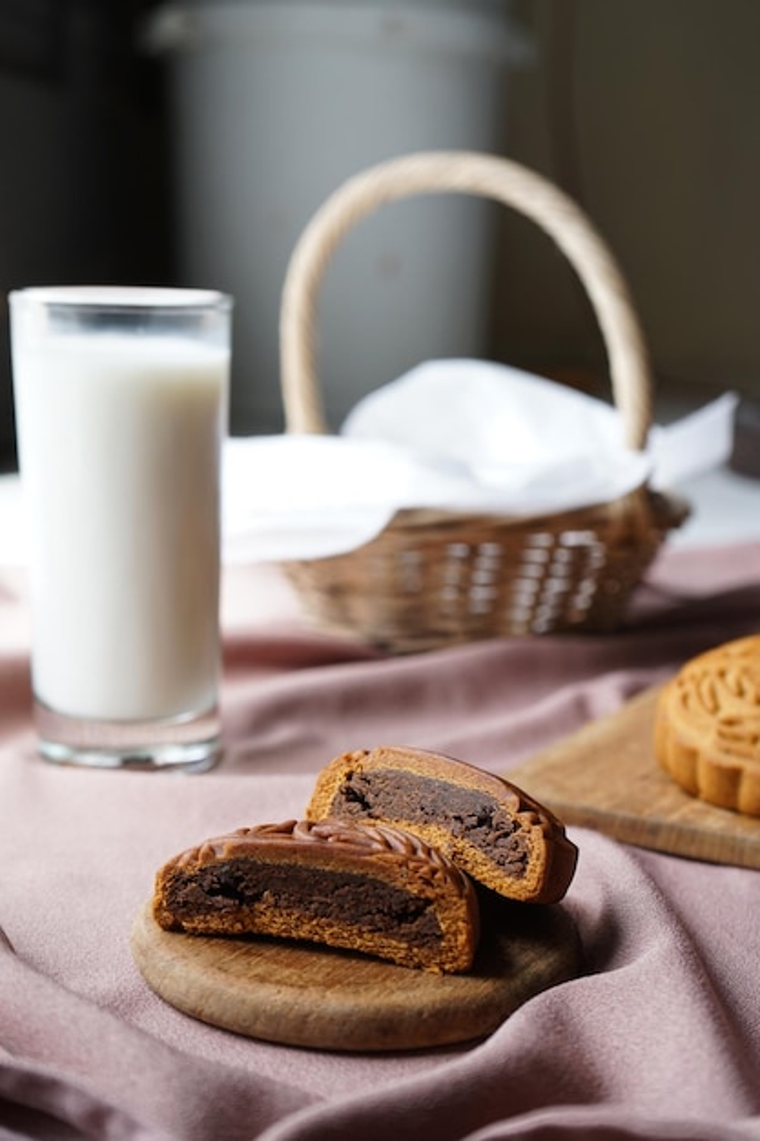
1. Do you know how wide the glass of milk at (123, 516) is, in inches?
2.3 inches.
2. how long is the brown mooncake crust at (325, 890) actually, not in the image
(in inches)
3.2 inches.
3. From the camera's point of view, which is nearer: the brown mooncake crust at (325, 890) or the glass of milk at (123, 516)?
The brown mooncake crust.
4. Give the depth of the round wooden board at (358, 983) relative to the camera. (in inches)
22.5 inches.
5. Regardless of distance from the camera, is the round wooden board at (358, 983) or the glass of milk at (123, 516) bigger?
The glass of milk.
